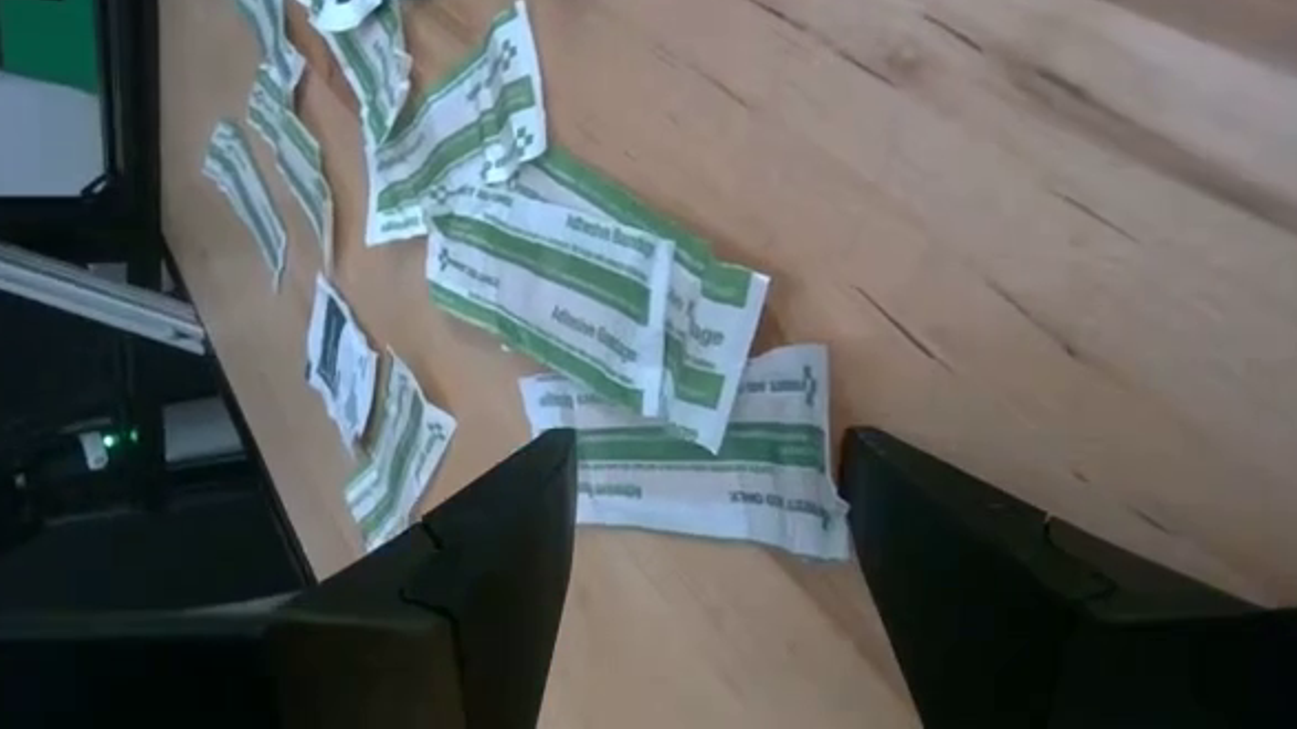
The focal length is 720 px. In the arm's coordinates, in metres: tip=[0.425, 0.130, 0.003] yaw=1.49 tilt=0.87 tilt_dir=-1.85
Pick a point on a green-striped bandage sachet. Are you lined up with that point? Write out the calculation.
Green-striped bandage sachet: at (716, 288)
Where the gripper would land if lowered vertically: (779, 433)
Error right in the image ≈ -0.015 m
Error up in the image ≈ 0.022 m
Image right, in the arm's axes = (cos(yaw), sin(yaw)) = (cos(1.49), sin(1.49)) = (0.081, 0.997)
Image up, in the arm's axes = (-sin(yaw), cos(yaw)) = (-0.997, 0.081)
Move = error right × image right + error up × image up = -0.015 × (0.081, 0.997) + 0.022 × (-0.997, 0.081) = (-0.023, -0.013) m
Goal = tip + move = (0.425, 0.130) + (-0.023, -0.013) = (0.402, 0.117) m
Distance to move = √((-0.023)² + (-0.013)²) = 0.026 m
Lined up (within 0.02 m)? 0.026 ≥ 0.02, so no
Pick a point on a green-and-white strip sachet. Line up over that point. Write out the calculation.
Green-and-white strip sachet: at (544, 272)
Where the gripper would land if lowered vertically: (779, 433)
Error right in the image ≈ -0.064 m
Error up in the image ≈ 0.020 m
Image right, in the arm's axes = (cos(yaw), sin(yaw)) = (cos(1.49), sin(1.49)) = (0.081, 0.997)
Image up, in the arm's axes = (-sin(yaw), cos(yaw)) = (-0.997, 0.081)
Move = error right × image right + error up × image up = -0.064 × (0.081, 0.997) + 0.020 × (-0.997, 0.081) = (-0.025, -0.062) m
Goal = tip + move = (0.425, 0.130) + (-0.025, -0.062) = (0.400, 0.068) m
Distance to move = √((-0.025)² + (-0.062)²) = 0.067 m
Lined up before the move (within 0.02 m)? 0.067 ≥ 0.02, so no
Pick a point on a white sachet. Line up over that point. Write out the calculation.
White sachet: at (387, 484)
Where the gripper would land if lowered vertically: (779, 433)
Error right in the image ≈ -0.161 m
Error up in the image ≈ -0.061 m
Image right, in the arm's axes = (cos(yaw), sin(yaw)) = (cos(1.49), sin(1.49)) = (0.081, 0.997)
Image up, in the arm's axes = (-sin(yaw), cos(yaw)) = (-0.997, 0.081)
Move = error right × image right + error up × image up = -0.161 × (0.081, 0.997) + (-0.061) × (-0.997, 0.081) = (0.048, -0.165) m
Goal = tip + move = (0.425, 0.130) + (0.048, -0.165) = (0.473, -0.035) m
Distance to move = √(0.048² + (-0.165)²) = 0.172 m
Lined up before the move (within 0.02 m)? 0.172 ≥ 0.02, so no
